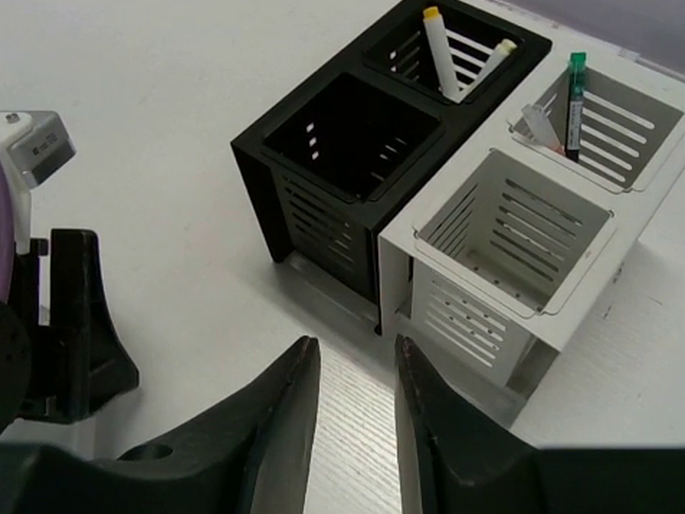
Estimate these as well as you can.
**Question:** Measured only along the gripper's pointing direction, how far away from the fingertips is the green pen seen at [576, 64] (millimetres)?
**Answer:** ~242 millimetres

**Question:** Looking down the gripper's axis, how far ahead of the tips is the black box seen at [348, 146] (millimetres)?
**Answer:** ~250 millimetres

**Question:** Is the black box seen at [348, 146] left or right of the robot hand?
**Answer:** left

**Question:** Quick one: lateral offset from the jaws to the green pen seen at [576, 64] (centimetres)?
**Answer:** 12 centimetres to the right

